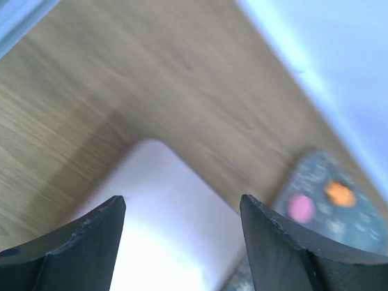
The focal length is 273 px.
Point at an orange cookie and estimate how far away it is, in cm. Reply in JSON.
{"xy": [339, 193], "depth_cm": 48.4}
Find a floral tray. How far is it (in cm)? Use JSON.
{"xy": [367, 227], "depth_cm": 54.4}
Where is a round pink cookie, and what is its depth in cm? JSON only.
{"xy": [299, 207], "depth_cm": 45.2}
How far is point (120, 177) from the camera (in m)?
0.271
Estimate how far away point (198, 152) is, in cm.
37.7
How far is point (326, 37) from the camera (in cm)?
36.5
